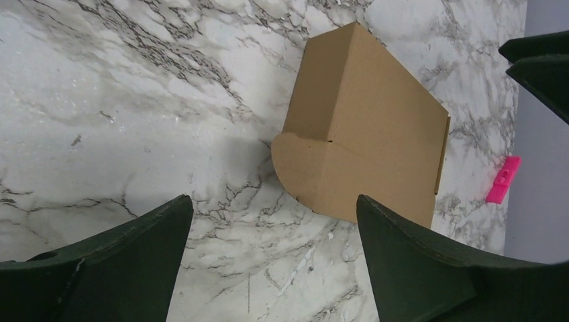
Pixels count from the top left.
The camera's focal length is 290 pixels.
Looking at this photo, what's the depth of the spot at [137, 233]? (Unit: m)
Close to 0.095 m.
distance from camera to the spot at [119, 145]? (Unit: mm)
About 162 mm from the camera.
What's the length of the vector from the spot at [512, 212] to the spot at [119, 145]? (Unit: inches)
Close to 32.5 in.
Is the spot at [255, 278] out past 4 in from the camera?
Yes.
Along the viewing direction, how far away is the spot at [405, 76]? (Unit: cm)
The spot at [405, 76] sits about 25.1 cm away.
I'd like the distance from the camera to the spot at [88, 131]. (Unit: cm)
Depth: 15.2 cm.
